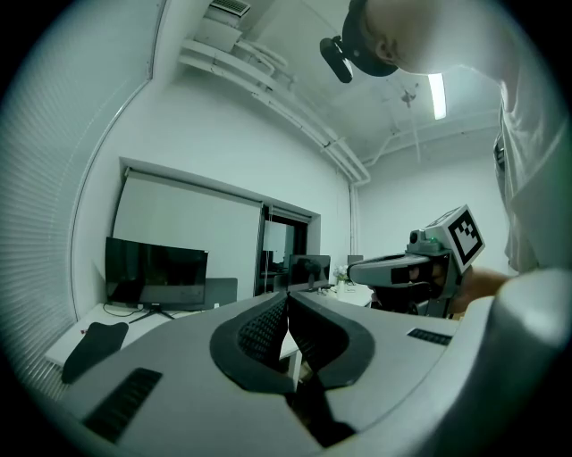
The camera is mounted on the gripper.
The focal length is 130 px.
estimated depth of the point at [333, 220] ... 7.4 feet.
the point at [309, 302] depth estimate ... 0.3 feet.
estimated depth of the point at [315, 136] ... 5.6 feet.
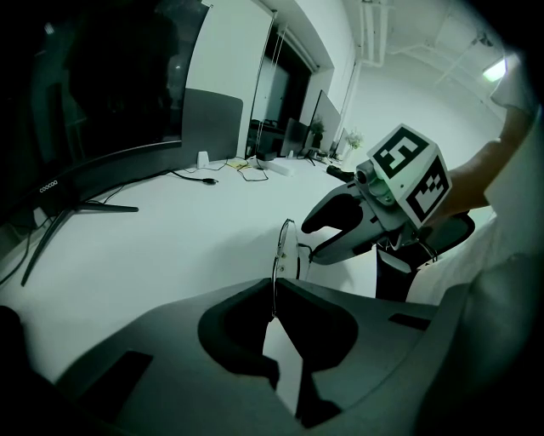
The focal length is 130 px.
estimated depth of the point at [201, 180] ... 1.1 feet.
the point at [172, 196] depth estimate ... 0.9 feet.
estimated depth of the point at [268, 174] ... 1.6 feet.
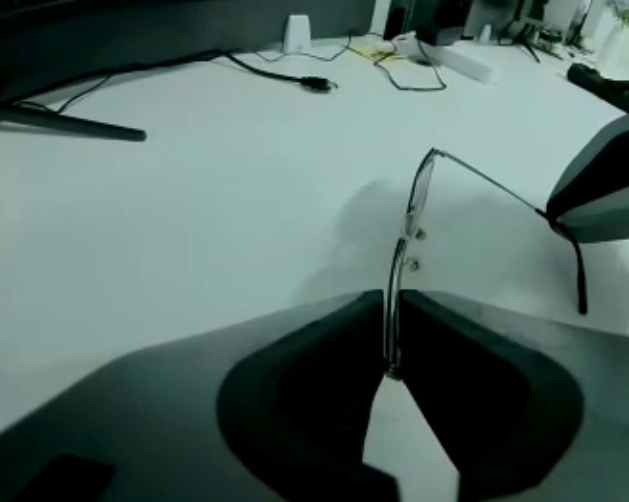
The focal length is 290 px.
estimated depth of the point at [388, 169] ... 0.8 feet.
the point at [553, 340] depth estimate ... 0.2 feet.
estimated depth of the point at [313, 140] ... 0.8 feet.
